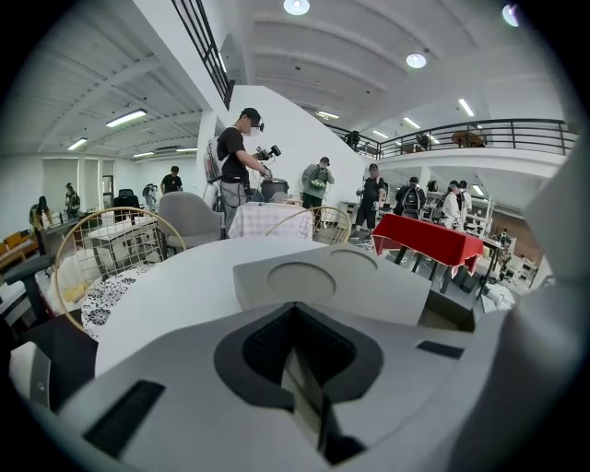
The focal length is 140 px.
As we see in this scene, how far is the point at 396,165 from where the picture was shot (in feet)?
13.371

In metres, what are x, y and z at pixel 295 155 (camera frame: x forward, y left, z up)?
(3.206, -0.018, 1.984)

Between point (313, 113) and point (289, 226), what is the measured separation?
25.779 ft

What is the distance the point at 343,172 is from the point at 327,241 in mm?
2181

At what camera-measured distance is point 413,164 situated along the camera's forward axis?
3.502 m

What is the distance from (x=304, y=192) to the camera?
9.749 ft

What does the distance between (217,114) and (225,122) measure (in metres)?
0.600

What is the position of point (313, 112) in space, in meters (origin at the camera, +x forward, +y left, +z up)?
(5.775, -0.986, 6.328)

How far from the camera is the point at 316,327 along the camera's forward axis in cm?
7.8

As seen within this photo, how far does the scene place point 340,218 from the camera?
3.773 meters

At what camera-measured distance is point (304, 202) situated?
3141mm

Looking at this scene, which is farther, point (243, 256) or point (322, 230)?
point (322, 230)

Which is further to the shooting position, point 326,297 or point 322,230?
point 322,230

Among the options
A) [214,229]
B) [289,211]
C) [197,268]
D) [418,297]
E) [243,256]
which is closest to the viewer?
[418,297]

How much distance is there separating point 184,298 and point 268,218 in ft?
3.254

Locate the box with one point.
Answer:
(333, 280)

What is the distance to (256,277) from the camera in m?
0.154

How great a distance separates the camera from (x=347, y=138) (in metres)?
4.959
